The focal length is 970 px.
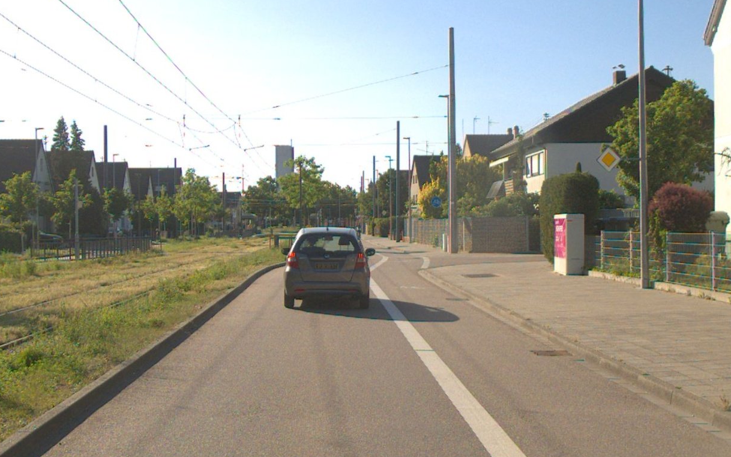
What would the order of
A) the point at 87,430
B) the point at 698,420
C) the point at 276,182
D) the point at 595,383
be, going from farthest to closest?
the point at 276,182
the point at 595,383
the point at 698,420
the point at 87,430

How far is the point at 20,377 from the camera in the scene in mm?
9660

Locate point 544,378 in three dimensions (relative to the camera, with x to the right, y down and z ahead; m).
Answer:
(1.94, 1.55, 10.55)

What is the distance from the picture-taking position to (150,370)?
10.8m

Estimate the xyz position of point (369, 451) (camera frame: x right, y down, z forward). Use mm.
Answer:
(29, 1546, 7029)

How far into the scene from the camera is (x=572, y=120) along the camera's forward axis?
54805 mm

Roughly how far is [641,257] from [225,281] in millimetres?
10683

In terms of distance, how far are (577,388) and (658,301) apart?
342 inches

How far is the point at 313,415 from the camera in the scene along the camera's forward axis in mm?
8390

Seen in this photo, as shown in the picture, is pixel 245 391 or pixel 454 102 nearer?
pixel 245 391

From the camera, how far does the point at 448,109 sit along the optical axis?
185 feet

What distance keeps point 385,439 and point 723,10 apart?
2700cm

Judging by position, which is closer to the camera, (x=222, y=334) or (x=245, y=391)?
(x=245, y=391)

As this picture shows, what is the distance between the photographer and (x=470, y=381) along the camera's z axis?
10.4 metres

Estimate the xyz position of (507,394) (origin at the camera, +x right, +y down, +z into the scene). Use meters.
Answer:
(1.39, 1.55, 9.49)

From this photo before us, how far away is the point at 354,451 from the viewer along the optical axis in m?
7.07

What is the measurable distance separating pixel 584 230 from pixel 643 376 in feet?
58.0

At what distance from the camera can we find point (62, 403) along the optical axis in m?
8.15

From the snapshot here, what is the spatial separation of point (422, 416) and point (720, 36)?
85.0ft

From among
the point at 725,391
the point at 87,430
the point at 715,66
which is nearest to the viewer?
the point at 87,430

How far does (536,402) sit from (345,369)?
257cm

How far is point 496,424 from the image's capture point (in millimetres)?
8066

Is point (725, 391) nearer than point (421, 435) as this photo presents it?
No
